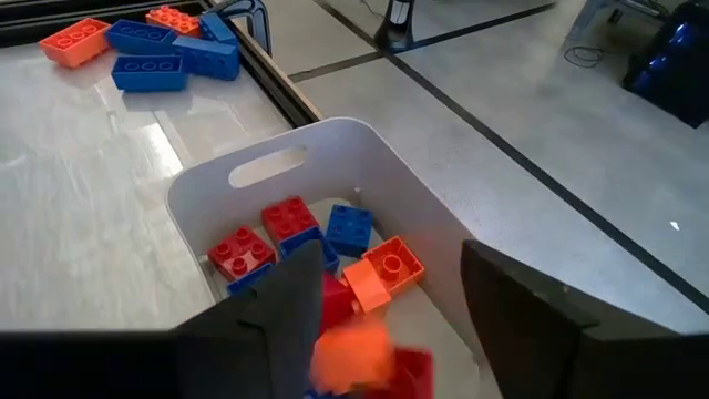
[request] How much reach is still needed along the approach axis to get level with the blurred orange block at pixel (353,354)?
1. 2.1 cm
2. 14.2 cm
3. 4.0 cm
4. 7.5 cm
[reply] 3
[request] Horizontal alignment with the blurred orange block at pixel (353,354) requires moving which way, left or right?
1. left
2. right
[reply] 1
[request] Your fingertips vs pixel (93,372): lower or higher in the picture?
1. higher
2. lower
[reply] 1
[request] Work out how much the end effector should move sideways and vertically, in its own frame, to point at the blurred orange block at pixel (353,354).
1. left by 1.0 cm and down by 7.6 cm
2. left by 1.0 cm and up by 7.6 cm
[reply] 1
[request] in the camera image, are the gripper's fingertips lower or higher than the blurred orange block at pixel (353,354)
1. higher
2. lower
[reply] 1
